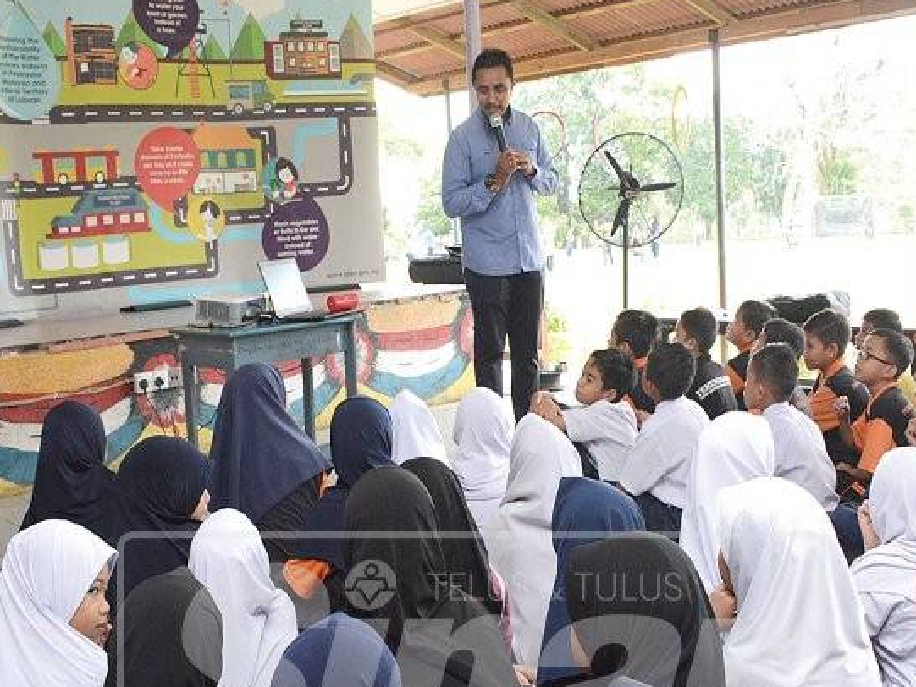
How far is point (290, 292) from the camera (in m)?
4.520
